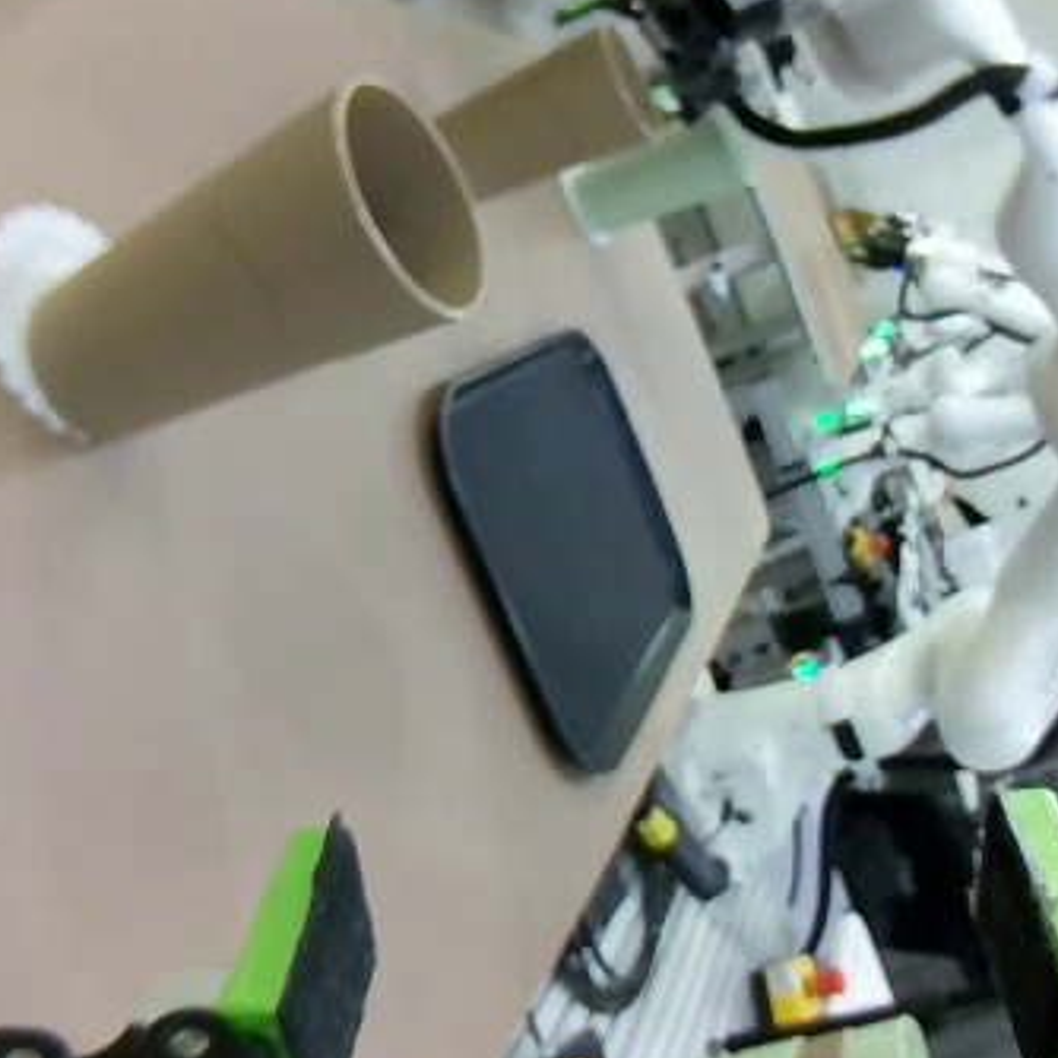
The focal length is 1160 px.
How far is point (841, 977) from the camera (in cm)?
119.7
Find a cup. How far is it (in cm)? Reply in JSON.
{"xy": [324, 248], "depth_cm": 33.8}
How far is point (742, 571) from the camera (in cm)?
117.2
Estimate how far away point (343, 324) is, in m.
0.361
